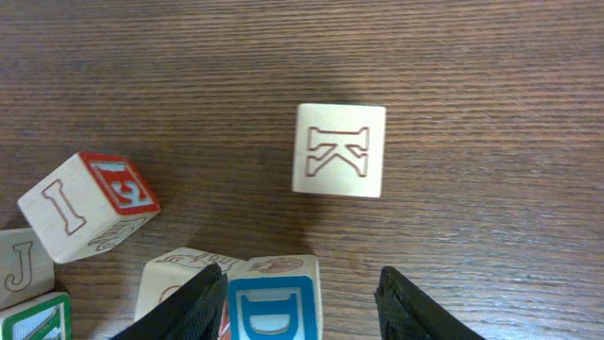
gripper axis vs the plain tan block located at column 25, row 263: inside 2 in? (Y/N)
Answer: N
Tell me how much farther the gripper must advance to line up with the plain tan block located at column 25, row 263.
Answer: 3.0 cm
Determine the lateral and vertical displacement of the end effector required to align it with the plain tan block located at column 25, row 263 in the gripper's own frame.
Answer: left 11.8 cm, down 2.0 cm
